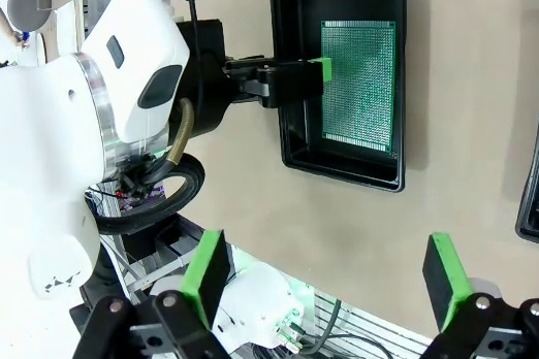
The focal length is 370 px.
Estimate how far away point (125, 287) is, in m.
1.510
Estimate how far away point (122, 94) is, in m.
0.185
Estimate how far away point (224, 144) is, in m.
0.499
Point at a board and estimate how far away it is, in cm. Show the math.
Position in the image: (358, 85)
Edges: (356, 21), (356, 145)
Size in pixels = 145 − 21 = 124 px
Physical size ≈ 12.0 cm
Distance from the camera = focal length × physical size / size in pixels = 370 × 12.0 / 124 = 35.8 cm
